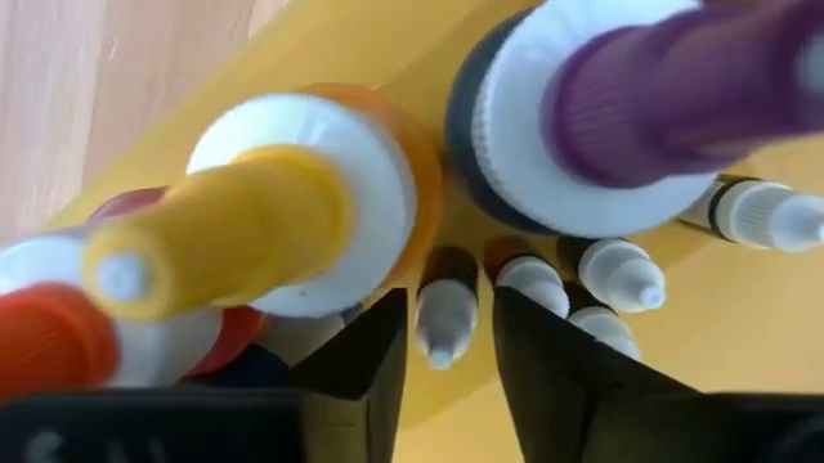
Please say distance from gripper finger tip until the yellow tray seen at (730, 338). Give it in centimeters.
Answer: 11.1
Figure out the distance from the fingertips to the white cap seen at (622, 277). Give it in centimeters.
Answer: 4.5
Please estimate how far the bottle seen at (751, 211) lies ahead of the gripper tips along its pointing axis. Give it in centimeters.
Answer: 0.6
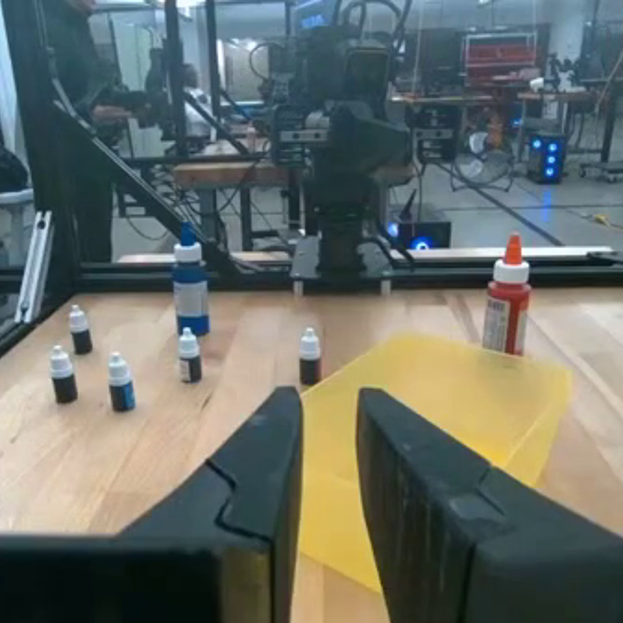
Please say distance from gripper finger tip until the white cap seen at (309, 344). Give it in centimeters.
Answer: 40.2
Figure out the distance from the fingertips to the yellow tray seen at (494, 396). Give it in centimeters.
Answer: 32.7
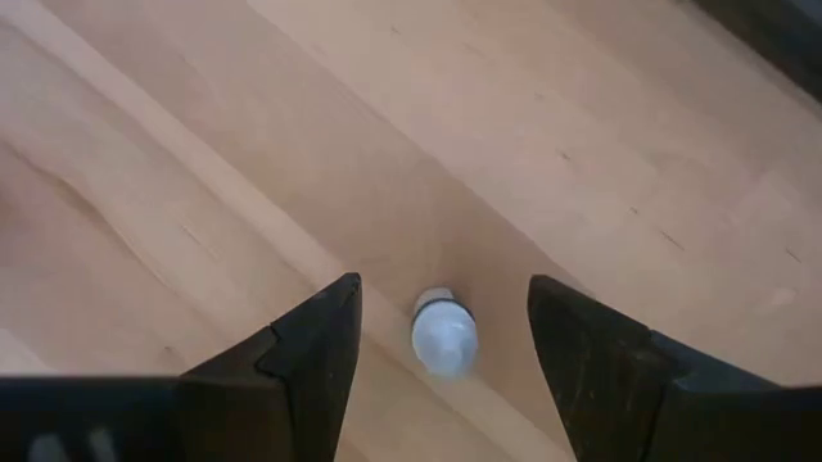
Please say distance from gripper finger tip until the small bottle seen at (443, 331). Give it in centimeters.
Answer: 1.1
